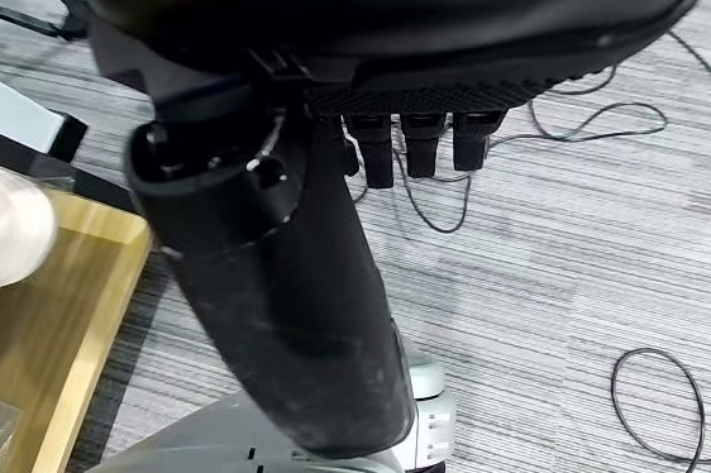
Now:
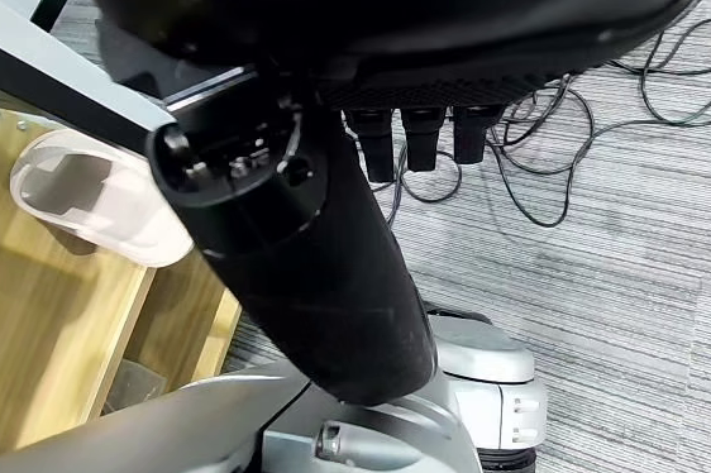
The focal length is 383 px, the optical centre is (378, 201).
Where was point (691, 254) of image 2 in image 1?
[568, 257]
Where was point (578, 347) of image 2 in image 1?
[472, 346]
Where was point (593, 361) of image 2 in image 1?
[485, 359]
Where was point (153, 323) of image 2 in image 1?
[6, 347]
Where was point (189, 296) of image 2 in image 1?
[51, 315]
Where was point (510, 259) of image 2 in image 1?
[413, 264]
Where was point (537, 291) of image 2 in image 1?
[436, 294]
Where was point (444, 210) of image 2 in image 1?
hidden
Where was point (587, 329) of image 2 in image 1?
[480, 329]
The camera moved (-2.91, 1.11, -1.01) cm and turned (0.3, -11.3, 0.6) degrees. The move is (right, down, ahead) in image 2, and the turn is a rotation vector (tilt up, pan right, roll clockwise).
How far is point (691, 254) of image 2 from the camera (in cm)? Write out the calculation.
In image 1: (568, 257)
Lens distortion: small
Without the rotation = (568, 257) rotated by (-0.3, 11.3, -0.6) degrees = (675, 264)
Disparity in x = 675 - 691 = -16 px
Pixels from centre = 675 - 378 = 297 px
Depth = (focal length * move right - pixels from centre * move ahead) / disparity = (383 * (-2.91) - 297 * (-1.01)) / (-16) = (-1114.53 - (-299.97)) / (-16) = -814.56 / (-16) = 50.9 cm
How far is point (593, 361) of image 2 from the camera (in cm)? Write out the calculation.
In image 1: (485, 359)
Lens distortion: small
Without the rotation = (485, 359) rotated by (-0.3, 11.3, -0.6) degrees = (575, 373)
Disparity in x = 575 - 593 = -18 px
Pixels from centre = 575 - 378 = 197 px
Depth = (focal length * move right - pixels from centre * move ahead) / disparity = (383 * (-2.91) - 197 * (-1.01)) / (-18) = (-1114.53 - (-198.97)) / (-18) = -915.56 / (-18) = 50.9 cm
